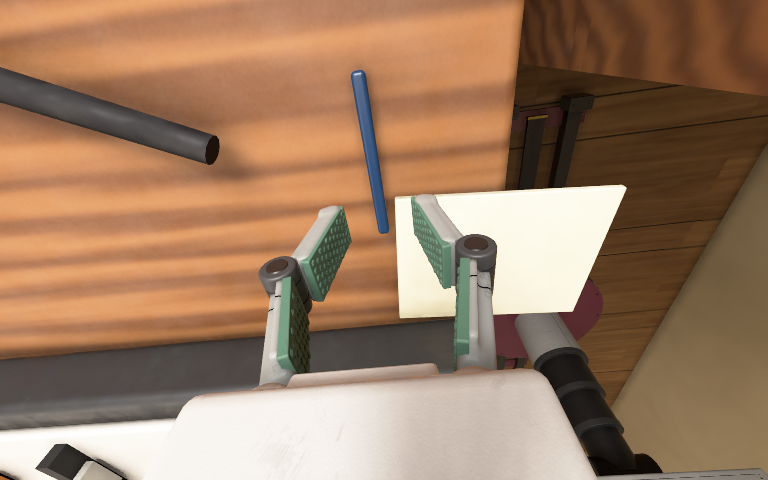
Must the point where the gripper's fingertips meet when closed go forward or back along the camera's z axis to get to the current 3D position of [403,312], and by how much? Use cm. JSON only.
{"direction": "forward", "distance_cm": 21.0}

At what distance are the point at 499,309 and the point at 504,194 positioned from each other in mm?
160

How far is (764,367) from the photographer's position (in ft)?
3.50

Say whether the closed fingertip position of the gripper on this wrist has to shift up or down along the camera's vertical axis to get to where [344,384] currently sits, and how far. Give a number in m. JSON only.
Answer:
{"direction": "down", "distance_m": 0.036}

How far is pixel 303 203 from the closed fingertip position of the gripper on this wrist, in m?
0.16

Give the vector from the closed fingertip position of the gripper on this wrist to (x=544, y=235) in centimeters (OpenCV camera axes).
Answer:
(17.0, 0.2, 14.5)

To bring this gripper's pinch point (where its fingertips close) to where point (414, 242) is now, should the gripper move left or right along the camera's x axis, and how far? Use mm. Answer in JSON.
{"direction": "right", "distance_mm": 35}

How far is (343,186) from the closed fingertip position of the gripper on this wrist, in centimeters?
13.7

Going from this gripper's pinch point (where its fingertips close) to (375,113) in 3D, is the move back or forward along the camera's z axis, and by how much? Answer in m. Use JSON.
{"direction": "forward", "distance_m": 0.087}

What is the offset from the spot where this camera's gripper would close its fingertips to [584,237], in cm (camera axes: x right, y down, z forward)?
(21.3, 0.4, 14.7)

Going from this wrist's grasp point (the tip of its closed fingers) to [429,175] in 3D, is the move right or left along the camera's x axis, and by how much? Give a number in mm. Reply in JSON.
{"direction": "right", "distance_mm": 45}

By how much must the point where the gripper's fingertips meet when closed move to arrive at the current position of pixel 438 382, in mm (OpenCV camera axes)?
(13, 34, -101)

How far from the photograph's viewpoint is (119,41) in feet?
0.71

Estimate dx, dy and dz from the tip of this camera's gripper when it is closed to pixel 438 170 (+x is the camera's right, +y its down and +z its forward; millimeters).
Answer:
(53, -59, 114)

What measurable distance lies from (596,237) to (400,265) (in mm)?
208

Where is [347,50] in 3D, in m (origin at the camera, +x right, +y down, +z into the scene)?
(-0.028, -0.144, 0.220)

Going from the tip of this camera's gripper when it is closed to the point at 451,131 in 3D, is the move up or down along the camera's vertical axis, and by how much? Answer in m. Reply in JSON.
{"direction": "up", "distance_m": 0.088}

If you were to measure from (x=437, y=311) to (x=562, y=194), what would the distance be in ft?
0.63

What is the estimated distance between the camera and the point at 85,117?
0.21 m

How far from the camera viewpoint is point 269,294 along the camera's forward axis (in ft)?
0.39
